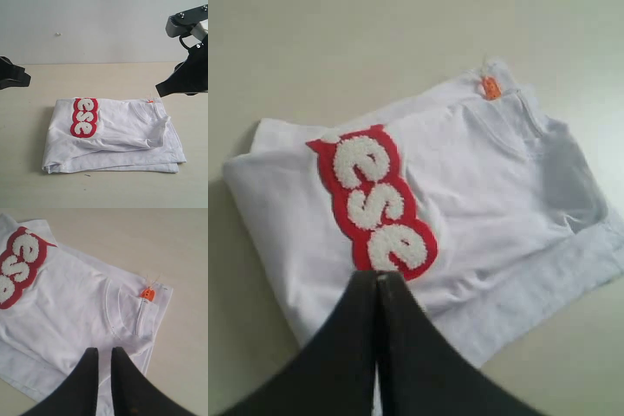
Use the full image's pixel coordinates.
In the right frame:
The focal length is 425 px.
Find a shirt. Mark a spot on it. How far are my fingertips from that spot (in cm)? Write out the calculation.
Where the fingertips would meet: pixel (380, 302), depth ~ 12.0 cm
Shirt: pixel (489, 199), depth ~ 37.9 cm
Forward = object depth - fingertip depth = 37.9 - 12.0 = 25.9 cm
Right of the fingertips ~ 10.0 cm
Down from the fingertips ~ -2.2 cm
Total distance = sqrt(forward**2 + right**2 + down**2) = sqrt(25.9**2 + 10.0**2 + (-2.2)**2) = 27.9 cm
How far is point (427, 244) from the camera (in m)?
0.334
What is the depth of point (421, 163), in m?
0.358
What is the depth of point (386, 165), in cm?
33.7
